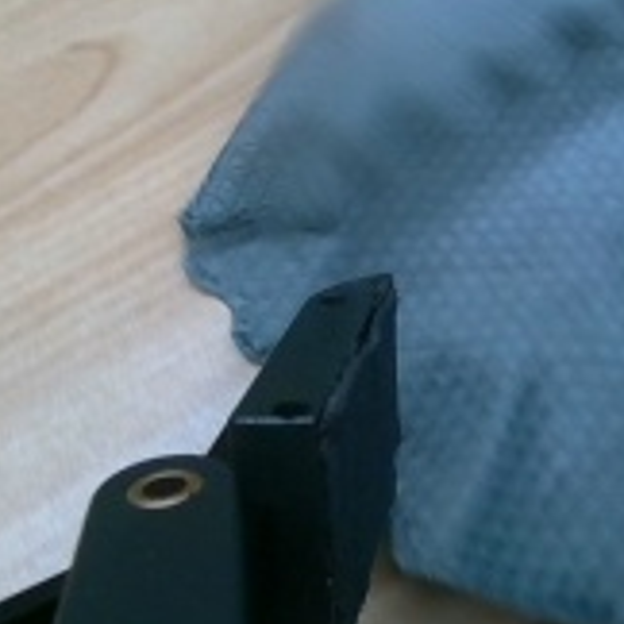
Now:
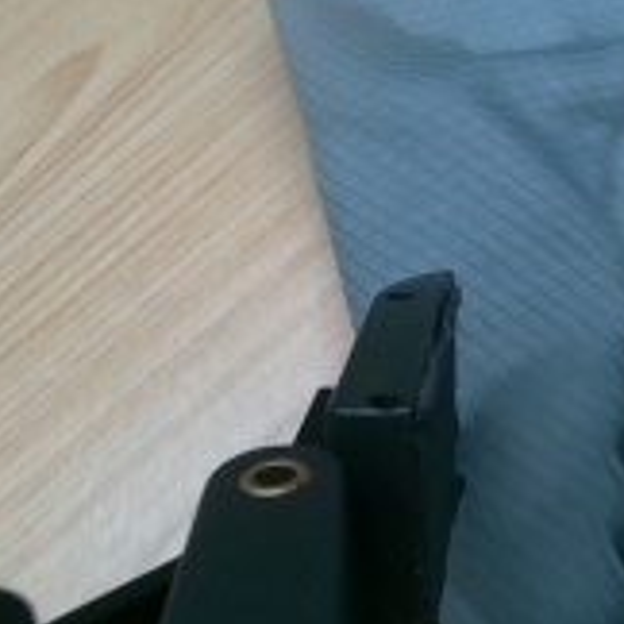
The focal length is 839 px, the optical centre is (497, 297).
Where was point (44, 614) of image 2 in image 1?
hidden
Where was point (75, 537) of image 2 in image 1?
hidden
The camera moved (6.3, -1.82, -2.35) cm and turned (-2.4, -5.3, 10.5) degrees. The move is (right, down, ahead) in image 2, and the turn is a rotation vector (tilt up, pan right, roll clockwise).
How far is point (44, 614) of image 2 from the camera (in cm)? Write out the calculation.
Same point in image 1: hidden, so can't triangulate
Estimated depth: about 12.9 cm
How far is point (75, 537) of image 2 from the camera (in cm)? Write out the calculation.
Same point in image 1: hidden, so can't triangulate
Estimated depth: about 13.3 cm
